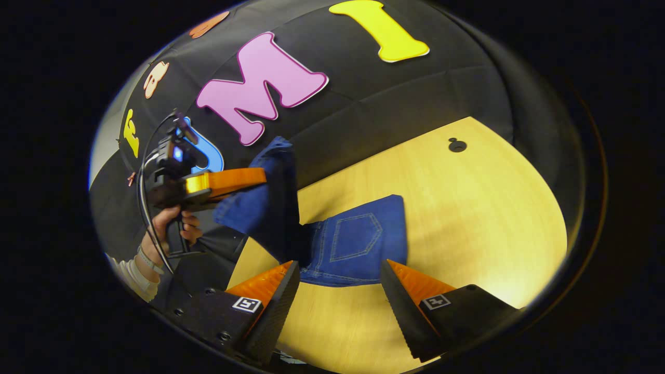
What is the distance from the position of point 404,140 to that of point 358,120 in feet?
0.586

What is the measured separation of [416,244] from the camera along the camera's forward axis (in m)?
0.272

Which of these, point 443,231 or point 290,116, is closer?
point 443,231

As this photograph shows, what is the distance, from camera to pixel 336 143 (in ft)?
1.739

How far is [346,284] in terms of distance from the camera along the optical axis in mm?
283

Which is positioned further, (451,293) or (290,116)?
(290,116)

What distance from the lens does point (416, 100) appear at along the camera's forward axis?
383 millimetres

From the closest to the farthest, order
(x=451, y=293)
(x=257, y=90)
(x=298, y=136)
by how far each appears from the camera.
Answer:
(x=451, y=293) < (x=257, y=90) < (x=298, y=136)

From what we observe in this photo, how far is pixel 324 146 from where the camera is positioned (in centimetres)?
53.9

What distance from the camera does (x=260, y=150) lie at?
0.540 meters

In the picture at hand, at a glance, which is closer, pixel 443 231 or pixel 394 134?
pixel 443 231

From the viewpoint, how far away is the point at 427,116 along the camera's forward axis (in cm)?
42.0

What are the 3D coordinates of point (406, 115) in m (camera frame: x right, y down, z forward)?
(0.225, -0.266, 0.429)

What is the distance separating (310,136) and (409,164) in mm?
321

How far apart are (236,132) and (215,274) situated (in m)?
1.025

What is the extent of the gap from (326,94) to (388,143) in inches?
10.85

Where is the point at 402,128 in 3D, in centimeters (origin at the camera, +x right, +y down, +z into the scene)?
(22.5, -23.0, 46.8)

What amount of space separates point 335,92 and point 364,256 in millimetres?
466

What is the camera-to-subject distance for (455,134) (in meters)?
0.381

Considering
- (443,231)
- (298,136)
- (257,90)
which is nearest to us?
(443,231)

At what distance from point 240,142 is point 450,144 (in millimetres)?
683

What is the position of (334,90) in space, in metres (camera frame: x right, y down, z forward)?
(0.003, -0.316, 0.383)

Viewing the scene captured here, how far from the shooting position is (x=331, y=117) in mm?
452
